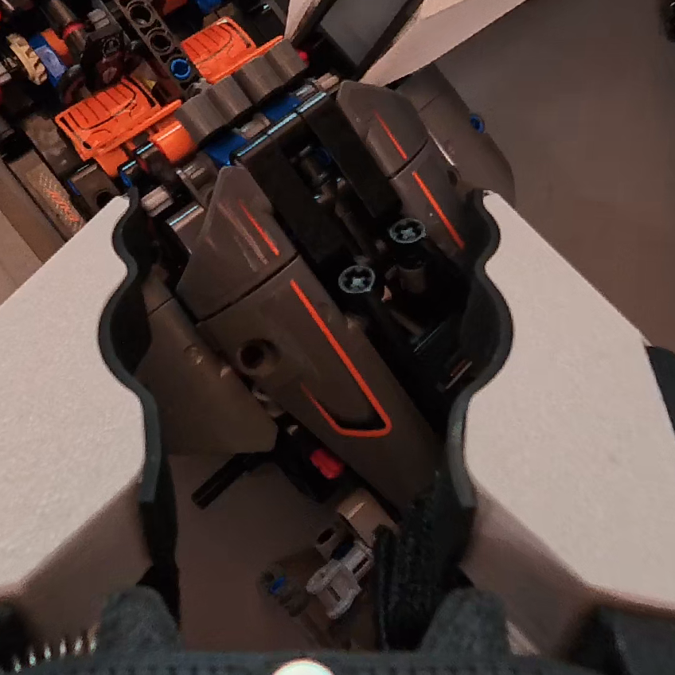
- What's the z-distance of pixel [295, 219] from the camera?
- 128 millimeters
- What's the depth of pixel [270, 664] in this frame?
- 55 millimeters
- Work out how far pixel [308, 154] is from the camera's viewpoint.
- 131 millimeters
